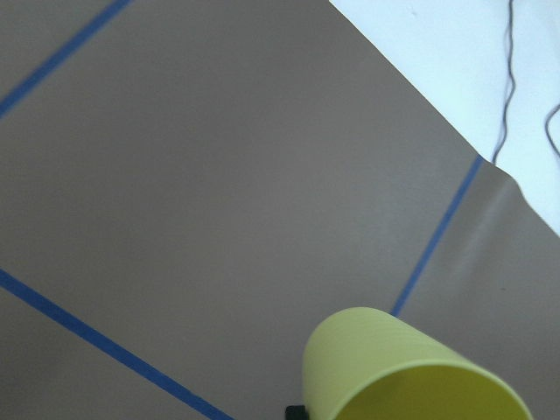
Q1. Looking at this photo, what's the depth of point (58, 99)?
A1. ~33.3 cm

Q2. What's the distance to point (266, 291) from the camera position?
A2. ~37.7 cm

Q3. How far do you reckon point (266, 291) is from point (325, 87)?
A3. ~21.8 cm

Q4. How far apart are point (229, 325) and point (58, 99) in real space, point to point?
A4. ~23.9 cm

Q5. How far away does point (229, 325) sit from the point where this was shot?
A5. ~36.1 cm

Q6. Say the depth of point (514, 73).
A6. ~68.2 cm

Q7. what depth is point (309, 306) at
A7. ~39.0 cm

